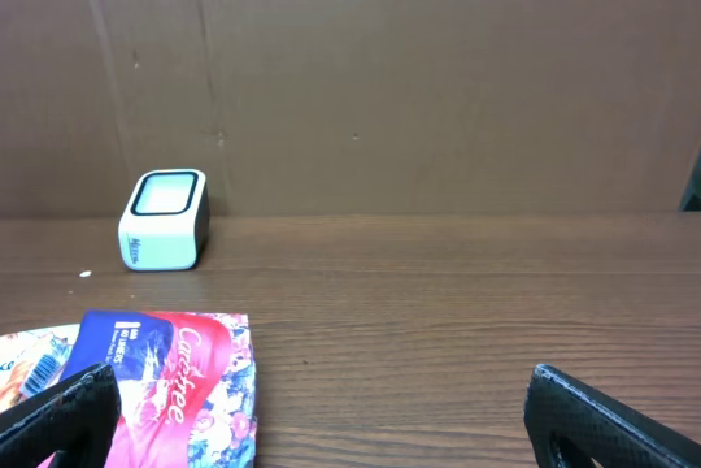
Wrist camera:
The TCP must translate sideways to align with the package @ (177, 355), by 9 cm left.
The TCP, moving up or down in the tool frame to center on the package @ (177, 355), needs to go 12 cm down.
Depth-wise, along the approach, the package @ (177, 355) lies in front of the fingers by 14 cm.
